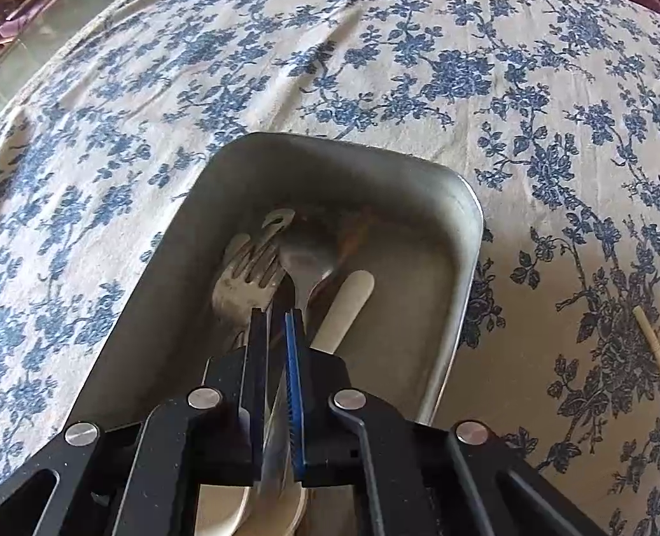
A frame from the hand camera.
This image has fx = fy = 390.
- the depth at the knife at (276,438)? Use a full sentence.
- The camera sees the knife at (276,438) at a depth of 120 mm.
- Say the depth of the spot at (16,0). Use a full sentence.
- The estimated depth of the spot at (16,0) from the camera is 855 mm.
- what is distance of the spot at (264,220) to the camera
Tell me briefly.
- The depth of the spot at (264,220) is 203 mm.
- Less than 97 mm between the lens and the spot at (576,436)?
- nope
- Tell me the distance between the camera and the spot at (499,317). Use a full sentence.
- From the lens, the spot at (499,317) is about 179 mm away.
